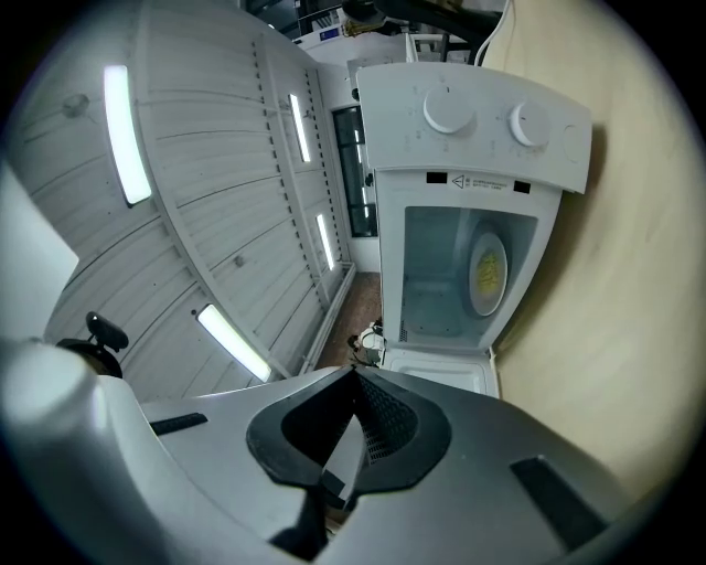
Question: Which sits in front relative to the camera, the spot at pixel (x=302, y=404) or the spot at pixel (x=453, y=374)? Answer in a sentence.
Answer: When the spot at pixel (x=302, y=404) and the spot at pixel (x=453, y=374) are compared by distance to the camera, the closer is the spot at pixel (x=302, y=404).

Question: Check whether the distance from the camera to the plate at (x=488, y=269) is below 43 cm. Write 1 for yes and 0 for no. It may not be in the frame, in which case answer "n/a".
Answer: 1

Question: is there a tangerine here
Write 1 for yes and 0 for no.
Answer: 0

